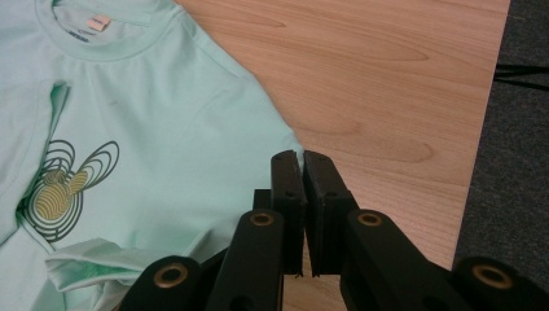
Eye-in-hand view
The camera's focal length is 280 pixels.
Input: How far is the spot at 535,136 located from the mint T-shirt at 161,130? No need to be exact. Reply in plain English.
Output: Best guess: 98 cm.
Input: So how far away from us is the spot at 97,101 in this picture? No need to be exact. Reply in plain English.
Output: About 19 cm.
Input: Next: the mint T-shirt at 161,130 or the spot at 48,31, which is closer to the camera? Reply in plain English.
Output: Going with the mint T-shirt at 161,130.
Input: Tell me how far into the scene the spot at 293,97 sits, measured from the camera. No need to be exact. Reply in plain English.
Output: The depth is 18 cm.
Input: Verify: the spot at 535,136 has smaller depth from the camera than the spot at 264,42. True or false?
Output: false
